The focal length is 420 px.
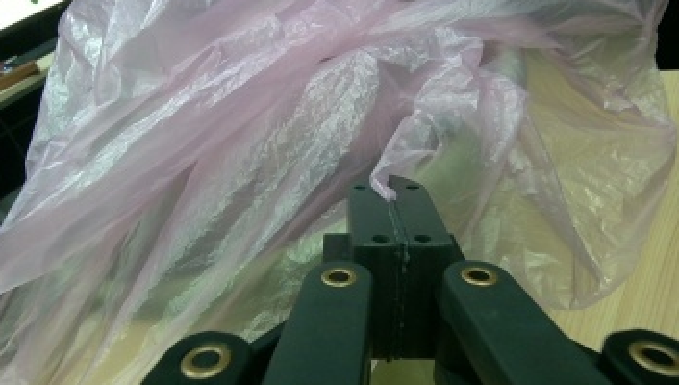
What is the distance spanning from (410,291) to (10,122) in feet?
6.759

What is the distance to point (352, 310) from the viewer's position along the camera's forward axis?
0.065 metres

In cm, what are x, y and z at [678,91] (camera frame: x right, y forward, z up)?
(32.8, 39.7, 9.8)

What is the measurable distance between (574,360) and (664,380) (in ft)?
0.037

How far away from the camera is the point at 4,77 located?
1205mm

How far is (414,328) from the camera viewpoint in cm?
8.7

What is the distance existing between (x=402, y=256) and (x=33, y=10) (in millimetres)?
2004

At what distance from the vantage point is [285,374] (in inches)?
2.10

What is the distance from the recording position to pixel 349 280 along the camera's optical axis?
0.073 meters

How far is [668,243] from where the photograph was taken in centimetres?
28.3

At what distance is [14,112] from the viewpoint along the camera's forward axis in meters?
1.653

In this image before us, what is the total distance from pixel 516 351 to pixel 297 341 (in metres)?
0.030

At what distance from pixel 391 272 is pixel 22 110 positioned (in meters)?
2.059

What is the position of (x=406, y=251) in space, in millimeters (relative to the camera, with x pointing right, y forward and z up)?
(13, 83, -12)

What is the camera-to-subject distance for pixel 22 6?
1.548m

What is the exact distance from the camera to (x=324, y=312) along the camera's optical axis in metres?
0.065

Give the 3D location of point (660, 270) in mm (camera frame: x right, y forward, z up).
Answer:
(216, 271, -52)
